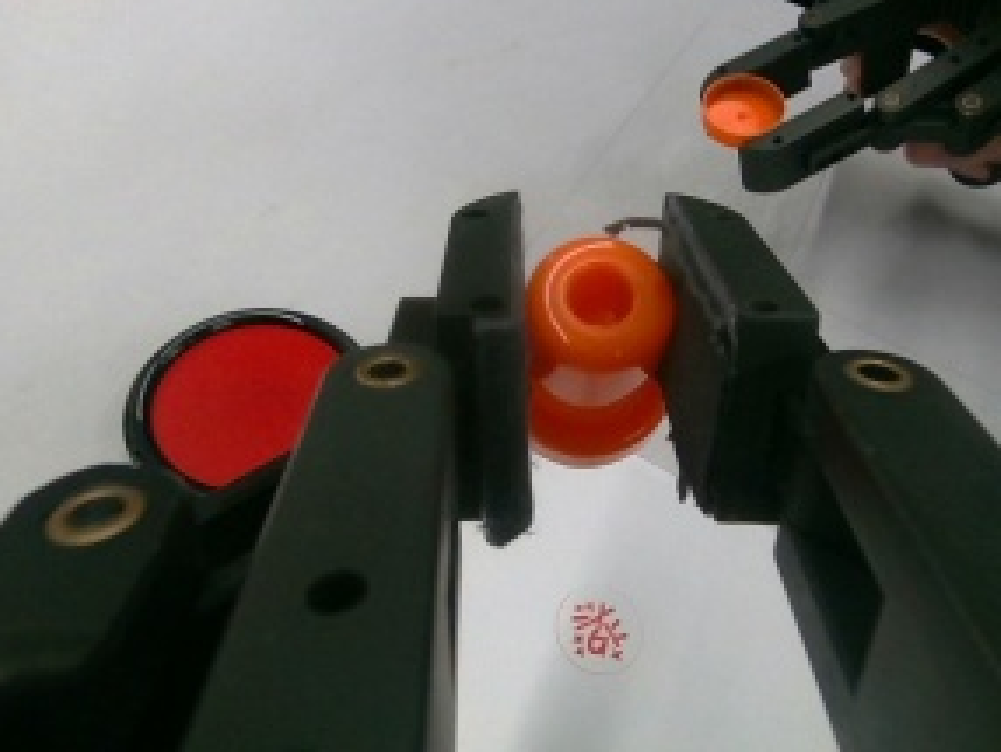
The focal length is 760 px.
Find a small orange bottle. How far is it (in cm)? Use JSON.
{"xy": [596, 285], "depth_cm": 10.1}
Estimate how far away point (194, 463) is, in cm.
19.9
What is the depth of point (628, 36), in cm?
40.4
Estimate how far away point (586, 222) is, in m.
0.305
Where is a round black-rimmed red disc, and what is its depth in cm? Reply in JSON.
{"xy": [225, 386], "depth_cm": 21.5}
